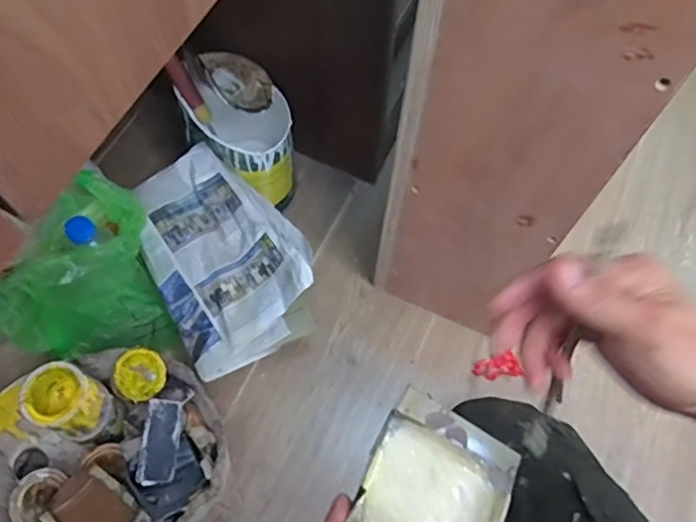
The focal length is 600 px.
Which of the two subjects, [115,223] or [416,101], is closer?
[416,101]

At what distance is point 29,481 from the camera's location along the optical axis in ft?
2.174

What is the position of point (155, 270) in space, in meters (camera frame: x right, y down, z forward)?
(-0.247, 0.012, 0.760)

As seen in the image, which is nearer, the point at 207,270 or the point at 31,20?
the point at 31,20

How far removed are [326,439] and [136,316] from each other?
292mm

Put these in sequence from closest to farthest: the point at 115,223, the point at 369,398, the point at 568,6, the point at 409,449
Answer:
the point at 409,449 < the point at 568,6 < the point at 115,223 < the point at 369,398

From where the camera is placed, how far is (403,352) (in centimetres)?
84.5

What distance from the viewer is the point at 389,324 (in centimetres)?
85.8

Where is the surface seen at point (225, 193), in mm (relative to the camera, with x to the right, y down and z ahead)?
(-160, -89, 775)

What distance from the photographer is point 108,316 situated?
710mm

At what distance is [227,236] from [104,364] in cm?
21.8

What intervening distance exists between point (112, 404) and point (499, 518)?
536 mm

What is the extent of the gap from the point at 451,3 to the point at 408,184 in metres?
0.231

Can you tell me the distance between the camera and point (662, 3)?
34.9 centimetres

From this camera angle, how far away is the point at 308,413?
2.593 ft

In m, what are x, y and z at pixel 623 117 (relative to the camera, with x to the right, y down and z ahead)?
(0.200, -0.104, 0.435)

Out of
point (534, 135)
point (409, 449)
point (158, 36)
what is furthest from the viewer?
point (534, 135)

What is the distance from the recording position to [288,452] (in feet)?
2.529

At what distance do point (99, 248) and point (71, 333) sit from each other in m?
0.124

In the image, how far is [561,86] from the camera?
0.437m

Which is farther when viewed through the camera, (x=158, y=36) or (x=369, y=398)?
(x=369, y=398)

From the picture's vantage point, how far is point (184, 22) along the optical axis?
0.319 meters

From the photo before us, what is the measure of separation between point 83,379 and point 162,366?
9.1cm
